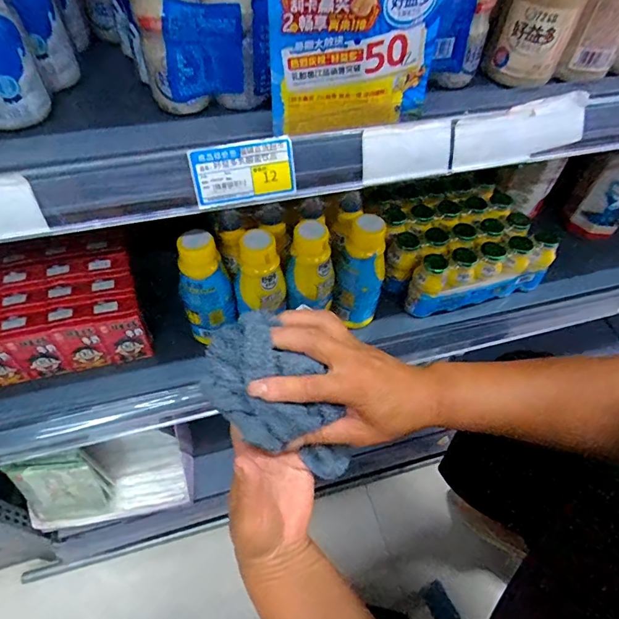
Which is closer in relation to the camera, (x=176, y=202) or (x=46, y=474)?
(x=176, y=202)

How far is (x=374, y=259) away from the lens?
1.713 ft

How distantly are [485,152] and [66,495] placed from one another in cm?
72.7

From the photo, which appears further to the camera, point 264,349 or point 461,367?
point 461,367

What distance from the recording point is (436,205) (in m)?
0.647

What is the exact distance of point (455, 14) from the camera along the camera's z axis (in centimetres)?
31.4

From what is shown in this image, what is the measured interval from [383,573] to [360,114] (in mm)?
861

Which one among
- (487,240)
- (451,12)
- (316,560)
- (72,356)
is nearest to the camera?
(451,12)

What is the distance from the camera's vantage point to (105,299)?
0.521 metres

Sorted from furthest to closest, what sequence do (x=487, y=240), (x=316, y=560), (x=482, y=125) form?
(x=487, y=240)
(x=316, y=560)
(x=482, y=125)

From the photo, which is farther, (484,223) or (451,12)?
(484,223)

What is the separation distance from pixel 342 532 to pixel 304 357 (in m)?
0.685

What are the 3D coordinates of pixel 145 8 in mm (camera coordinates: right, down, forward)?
(-101, -186, 271)

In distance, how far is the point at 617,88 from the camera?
367mm

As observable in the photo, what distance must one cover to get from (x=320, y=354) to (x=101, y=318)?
296 millimetres

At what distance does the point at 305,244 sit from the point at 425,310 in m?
0.230

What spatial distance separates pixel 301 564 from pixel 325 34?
0.402 m

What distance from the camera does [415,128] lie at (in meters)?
0.333

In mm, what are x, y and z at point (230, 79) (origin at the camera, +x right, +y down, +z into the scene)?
(-56, -163, 310)

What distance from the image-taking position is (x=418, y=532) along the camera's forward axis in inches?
35.30

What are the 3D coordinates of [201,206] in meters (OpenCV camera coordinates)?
(-0.079, -0.075, 0.318)

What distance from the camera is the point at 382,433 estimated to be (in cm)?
36.5

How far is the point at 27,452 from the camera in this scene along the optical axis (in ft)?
1.838
